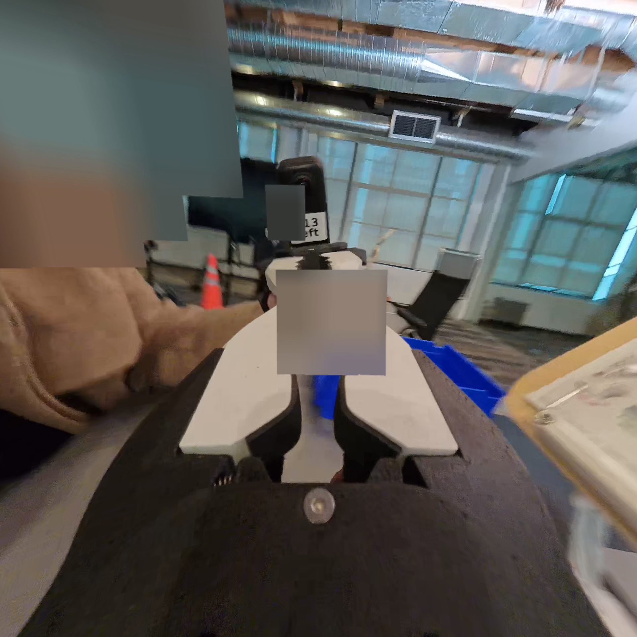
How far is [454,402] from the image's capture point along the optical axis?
76 mm

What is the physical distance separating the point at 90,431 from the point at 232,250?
4186 mm

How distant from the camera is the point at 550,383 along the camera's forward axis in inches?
9.87

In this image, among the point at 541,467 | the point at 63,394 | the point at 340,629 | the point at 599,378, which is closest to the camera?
the point at 340,629

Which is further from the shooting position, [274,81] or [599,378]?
[274,81]

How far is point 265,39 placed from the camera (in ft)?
8.688

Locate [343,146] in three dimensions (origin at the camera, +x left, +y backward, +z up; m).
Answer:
(-0.454, -4.784, 3.085)

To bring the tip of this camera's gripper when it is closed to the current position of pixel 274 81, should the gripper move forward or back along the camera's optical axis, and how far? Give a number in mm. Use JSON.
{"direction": "forward", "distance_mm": 3936}

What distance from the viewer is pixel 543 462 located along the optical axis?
43.5cm

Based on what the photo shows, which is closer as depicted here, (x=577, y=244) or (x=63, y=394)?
(x=63, y=394)

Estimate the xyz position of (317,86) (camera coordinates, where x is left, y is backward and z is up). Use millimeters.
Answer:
(23, -4152, 3600)

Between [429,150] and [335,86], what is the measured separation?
1.930 m

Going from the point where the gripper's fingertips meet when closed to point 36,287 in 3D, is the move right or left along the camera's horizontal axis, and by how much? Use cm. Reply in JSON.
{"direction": "left", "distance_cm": 25.2}

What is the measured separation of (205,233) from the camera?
15.077ft

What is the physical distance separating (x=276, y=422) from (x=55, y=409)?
0.337m

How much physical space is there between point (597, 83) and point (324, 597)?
4460 mm

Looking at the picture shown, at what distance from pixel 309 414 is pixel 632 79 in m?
4.652

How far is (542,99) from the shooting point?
2.756 metres

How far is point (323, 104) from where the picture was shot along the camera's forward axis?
4.289 meters

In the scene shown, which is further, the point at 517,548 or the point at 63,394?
the point at 63,394

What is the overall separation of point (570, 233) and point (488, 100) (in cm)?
349.2

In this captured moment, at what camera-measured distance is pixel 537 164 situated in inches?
152.24

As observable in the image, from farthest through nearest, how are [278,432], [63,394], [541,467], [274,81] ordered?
[274,81] → [541,467] → [63,394] → [278,432]

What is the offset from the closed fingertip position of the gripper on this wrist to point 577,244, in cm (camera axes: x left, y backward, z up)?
(-476.7, -478.2, 135.3)

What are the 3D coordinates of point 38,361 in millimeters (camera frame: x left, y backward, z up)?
(258, -247, -39)

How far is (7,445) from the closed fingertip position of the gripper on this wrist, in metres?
0.328

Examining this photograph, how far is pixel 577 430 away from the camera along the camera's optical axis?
0.204 m
